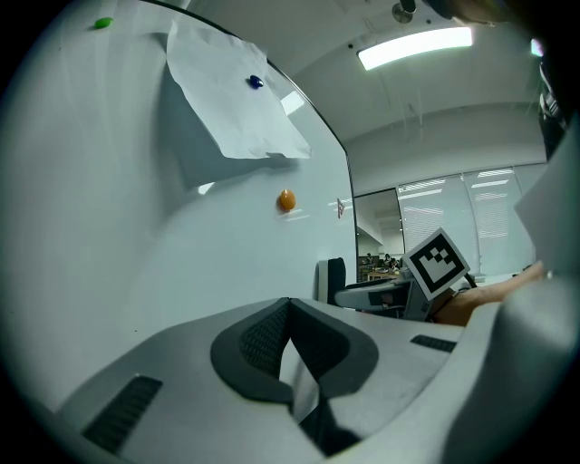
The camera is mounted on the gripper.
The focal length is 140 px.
whats closer to the camera the point at (253, 348) or the point at (365, 231)
The point at (253, 348).
depth check: the point at (268, 271) vs the point at (366, 246), which is farther
The point at (366, 246).
How far does the camera sit from the point at (314, 200) (cm)? Roughly is fine.
26 cm.
The point at (394, 225) is how far from the camera (cm)? Roughly is fine.
220 cm.
